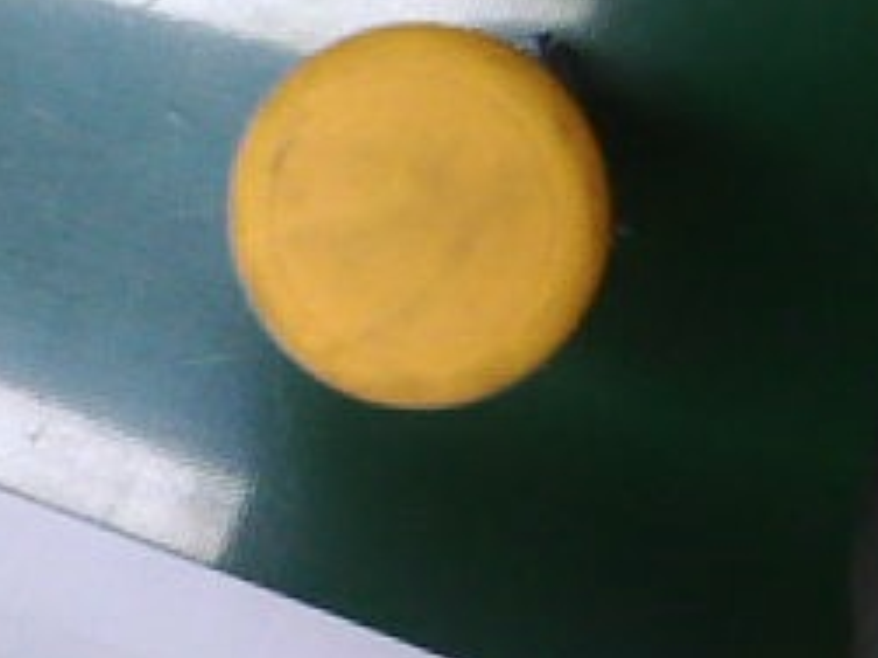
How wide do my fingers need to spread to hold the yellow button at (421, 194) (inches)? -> approx. 1.5 in
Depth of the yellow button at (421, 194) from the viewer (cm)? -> approx. 17.3 cm
